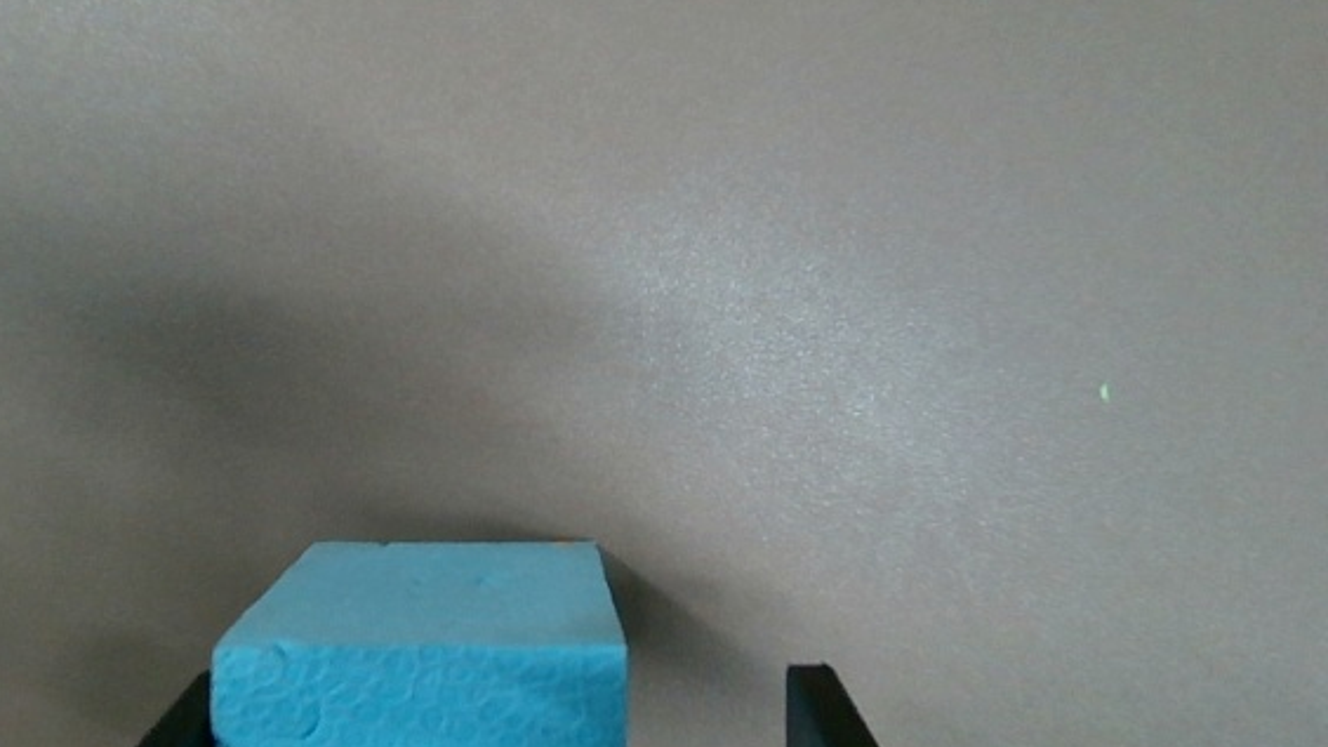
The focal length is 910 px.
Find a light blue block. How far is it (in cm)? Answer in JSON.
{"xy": [420, 698], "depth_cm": 12.4}
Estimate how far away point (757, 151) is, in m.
0.184
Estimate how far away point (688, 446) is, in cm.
18.5
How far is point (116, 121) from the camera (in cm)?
18.0
